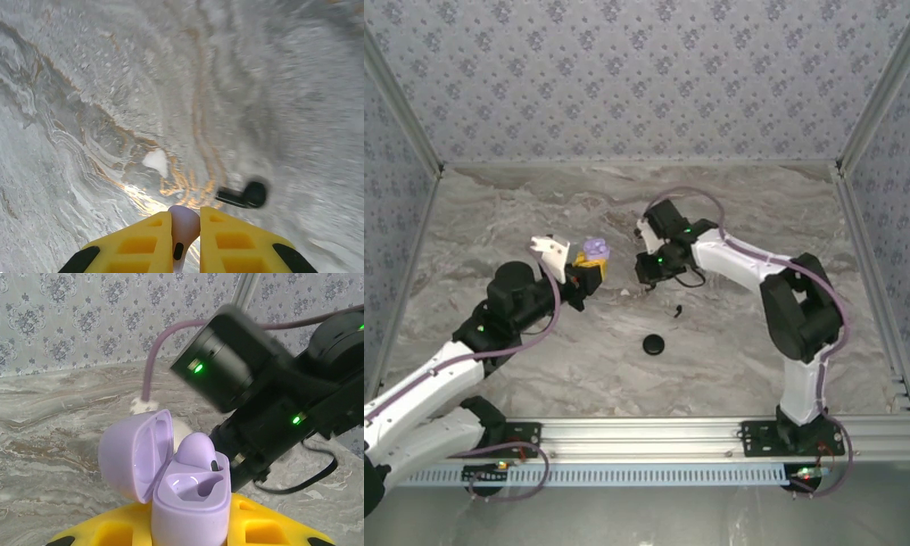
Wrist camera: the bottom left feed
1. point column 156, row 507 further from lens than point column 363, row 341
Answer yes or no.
no
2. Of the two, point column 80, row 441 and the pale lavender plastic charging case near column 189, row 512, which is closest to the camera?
the pale lavender plastic charging case near column 189, row 512
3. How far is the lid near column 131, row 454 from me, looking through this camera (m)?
approximately 0.059 m
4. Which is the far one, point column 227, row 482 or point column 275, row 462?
point column 275, row 462
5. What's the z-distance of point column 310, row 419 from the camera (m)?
approximately 0.191 m
